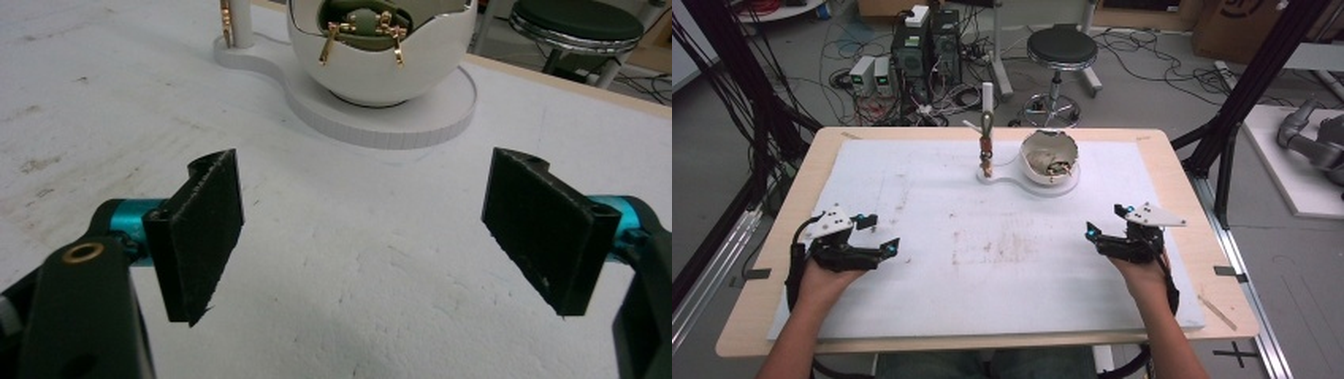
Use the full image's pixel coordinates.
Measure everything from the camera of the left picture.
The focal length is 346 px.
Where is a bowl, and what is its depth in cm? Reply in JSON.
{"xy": [381, 54], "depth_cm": 20.9}
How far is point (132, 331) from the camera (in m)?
0.049
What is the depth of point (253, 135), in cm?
25.3
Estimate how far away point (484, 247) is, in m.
0.191
